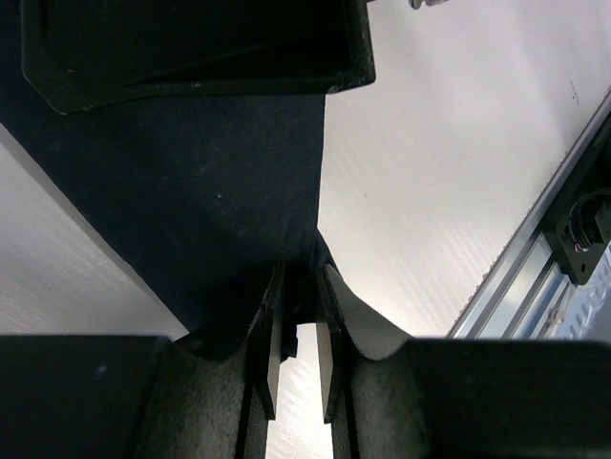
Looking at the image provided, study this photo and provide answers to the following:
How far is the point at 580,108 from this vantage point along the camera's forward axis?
27.6cm

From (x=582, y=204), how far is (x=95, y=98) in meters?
0.30

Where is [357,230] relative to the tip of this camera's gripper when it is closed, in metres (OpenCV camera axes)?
(0.028, -0.019, 0.030)

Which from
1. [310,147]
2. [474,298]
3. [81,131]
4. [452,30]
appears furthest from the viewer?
[474,298]

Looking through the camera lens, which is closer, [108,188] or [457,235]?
[108,188]

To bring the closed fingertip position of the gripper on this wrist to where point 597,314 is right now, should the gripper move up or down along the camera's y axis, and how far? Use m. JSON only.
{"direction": "down", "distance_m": 0.051}

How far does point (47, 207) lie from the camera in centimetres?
11.6

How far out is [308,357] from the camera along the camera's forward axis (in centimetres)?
17.1

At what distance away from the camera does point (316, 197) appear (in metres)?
0.15

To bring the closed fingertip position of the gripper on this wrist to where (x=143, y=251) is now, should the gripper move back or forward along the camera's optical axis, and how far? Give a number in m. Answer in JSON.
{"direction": "back", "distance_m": 0.023}

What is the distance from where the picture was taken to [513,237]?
0.802ft

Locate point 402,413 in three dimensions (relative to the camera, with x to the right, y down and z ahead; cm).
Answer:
(0.9, 1.8, 3.7)

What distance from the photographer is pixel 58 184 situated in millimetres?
115

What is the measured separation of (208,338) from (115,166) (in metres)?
0.07

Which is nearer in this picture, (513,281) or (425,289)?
(425,289)

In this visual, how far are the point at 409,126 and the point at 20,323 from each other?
0.18m

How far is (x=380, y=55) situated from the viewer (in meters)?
0.18

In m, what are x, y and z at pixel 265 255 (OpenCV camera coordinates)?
(-0.015, 0.009, 0.142)

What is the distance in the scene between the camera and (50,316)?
0.389 ft

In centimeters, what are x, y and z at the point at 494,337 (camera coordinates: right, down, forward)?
(12.2, 6.8, 24.1)

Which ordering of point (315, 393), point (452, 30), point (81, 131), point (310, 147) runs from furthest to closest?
point (452, 30), point (315, 393), point (310, 147), point (81, 131)

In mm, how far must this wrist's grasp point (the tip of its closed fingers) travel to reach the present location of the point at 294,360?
43

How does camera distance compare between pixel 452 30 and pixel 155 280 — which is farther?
pixel 452 30

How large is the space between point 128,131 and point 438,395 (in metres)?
0.12

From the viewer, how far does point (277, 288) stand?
12.2 cm

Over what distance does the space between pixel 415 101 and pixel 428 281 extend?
9.6 cm

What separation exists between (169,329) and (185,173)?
5.8 cm
